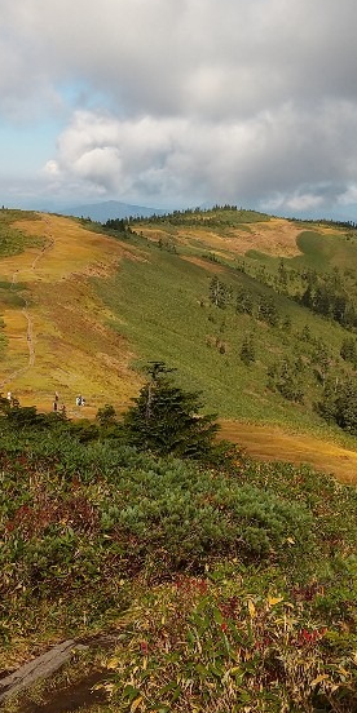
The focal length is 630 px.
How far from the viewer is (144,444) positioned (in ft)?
70.9

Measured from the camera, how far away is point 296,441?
53.8 metres

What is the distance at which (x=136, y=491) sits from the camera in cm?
1272

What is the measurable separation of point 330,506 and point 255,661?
15.4 meters

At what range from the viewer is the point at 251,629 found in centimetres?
799

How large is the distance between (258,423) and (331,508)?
139 ft

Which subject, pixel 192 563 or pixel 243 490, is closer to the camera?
pixel 192 563

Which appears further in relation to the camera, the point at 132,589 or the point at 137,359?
the point at 137,359

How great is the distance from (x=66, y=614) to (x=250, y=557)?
3.88 meters

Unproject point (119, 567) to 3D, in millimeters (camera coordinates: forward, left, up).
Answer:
(10889, 1007, -3605)

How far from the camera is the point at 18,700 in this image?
26.4 ft

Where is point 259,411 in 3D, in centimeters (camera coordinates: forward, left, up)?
(7789, -990, -687)

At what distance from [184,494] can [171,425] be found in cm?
1021

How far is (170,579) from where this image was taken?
36.7 feet

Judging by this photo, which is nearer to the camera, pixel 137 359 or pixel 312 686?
pixel 312 686

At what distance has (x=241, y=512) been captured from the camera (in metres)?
12.7

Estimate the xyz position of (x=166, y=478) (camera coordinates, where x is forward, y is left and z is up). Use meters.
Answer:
(13.81, 0.27, -2.67)

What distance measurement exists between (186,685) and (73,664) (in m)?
2.04

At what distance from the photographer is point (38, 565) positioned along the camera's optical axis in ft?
33.4

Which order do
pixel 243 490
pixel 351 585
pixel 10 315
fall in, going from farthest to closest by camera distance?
pixel 10 315
pixel 243 490
pixel 351 585

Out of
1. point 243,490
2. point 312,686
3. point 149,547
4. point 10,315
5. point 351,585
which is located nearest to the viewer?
point 312,686

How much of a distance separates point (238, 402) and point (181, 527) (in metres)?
66.9

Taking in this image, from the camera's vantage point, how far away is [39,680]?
8.41 m
